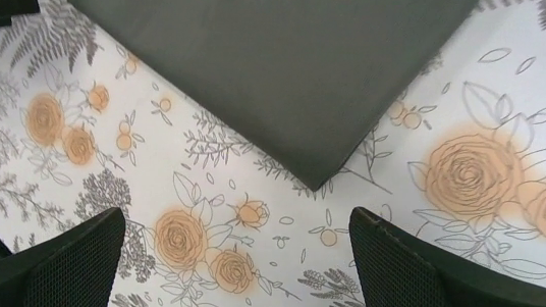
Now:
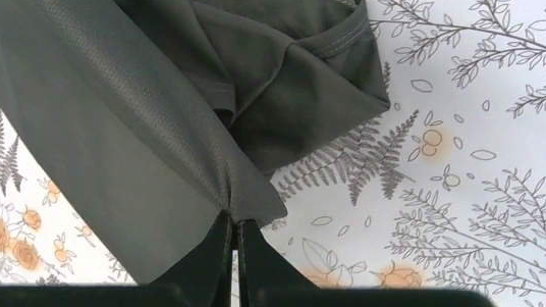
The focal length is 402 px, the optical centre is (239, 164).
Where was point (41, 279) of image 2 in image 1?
[90, 178]
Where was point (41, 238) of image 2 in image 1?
[103, 121]
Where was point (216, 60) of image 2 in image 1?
out of view
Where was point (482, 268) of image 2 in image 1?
out of view
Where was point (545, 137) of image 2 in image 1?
out of view
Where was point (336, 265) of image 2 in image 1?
[509, 116]
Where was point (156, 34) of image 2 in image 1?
out of view
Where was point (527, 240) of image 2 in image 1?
out of view
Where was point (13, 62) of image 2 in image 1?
out of view
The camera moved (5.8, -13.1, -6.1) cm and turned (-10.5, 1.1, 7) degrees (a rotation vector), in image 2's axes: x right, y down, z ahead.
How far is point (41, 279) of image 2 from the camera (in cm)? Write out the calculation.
Match in image 1: (90, 178)
Lens distortion: small
Without the rotation = (90, 178) rotated by (10.5, -1.1, -7) degrees = (79, 123)
Parallax in y = 123 - 279 = -156 px
Pixels from centre = 123 - 164 = -41 px
Depth = (focal length × move down - pixels from centre × move ahead) / parallax = (402 × (-13.1) - (-41) × (-6.1)) / (-156) = (-5266.2 - 250.1) / (-156) = -5516.3 / (-156) = 35.4 cm
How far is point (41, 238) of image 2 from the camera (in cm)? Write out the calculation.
Match in image 1: (103, 121)
Lens distortion: small
Without the rotation = (103, 121) rotated by (10.5, -1.1, -7) degrees = (81, 62)
Parallax in y = 62 - 238 = -176 px
Pixels from centre = 62 - 164 = -102 px
Depth = (focal length × move down - pixels from centre × move ahead) / parallax = (402 × (-13.1) - (-102) × (-6.1)) / (-176) = (-5266.2 - 622.2) / (-176) = -5888.4 / (-176) = 33.5 cm
